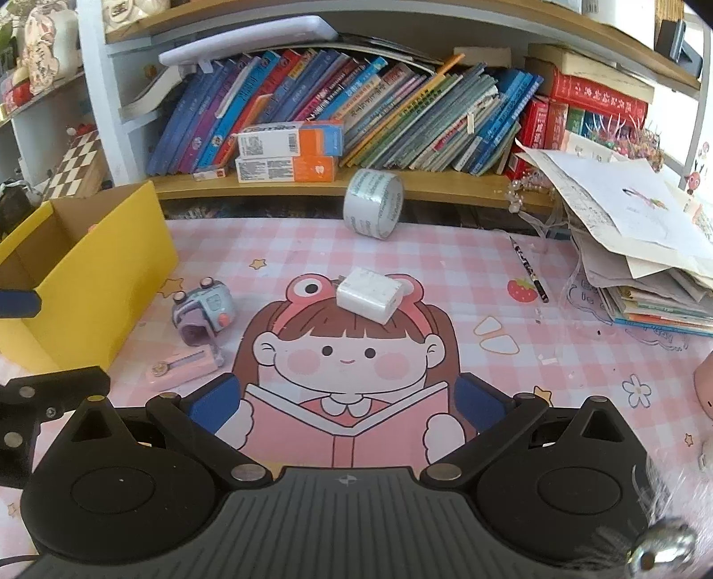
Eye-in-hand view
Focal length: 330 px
What is the Euclidean distance between the spot at pixel (105,137) and the spot at pixel (339,235)? I need it in cm. No need to be exact. Leave out the unit.
=> 41
Could you work out the distance between the spot at pixel (504,234) and the spot at pixel (340,86)? I need it in cm. No need to be exact. Leave out the unit.
=> 31
Given 60 centimetres, is the spot at pixel (354,10) nearer the camera than that? (yes/no)
=> Yes
Guess how far the spot at pixel (504,234) is from the lens. I need it in cm. No need to be exact. Leave out the unit.
=> 42
